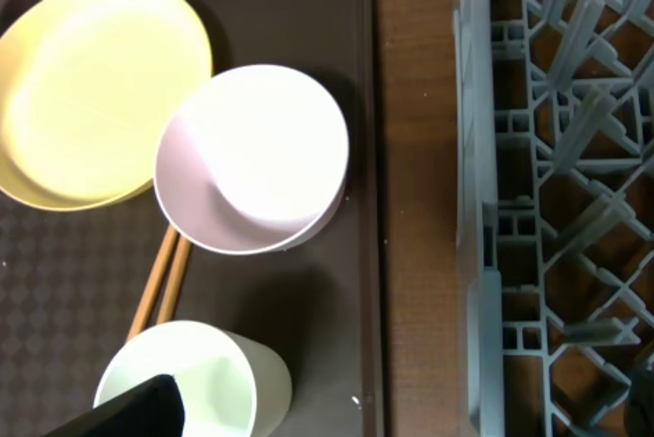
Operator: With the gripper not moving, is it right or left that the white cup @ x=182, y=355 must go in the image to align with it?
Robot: right
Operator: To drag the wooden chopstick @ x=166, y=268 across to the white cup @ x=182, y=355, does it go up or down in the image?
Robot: down
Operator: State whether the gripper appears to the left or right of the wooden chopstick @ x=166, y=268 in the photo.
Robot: right
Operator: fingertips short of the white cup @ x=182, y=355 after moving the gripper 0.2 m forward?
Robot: no
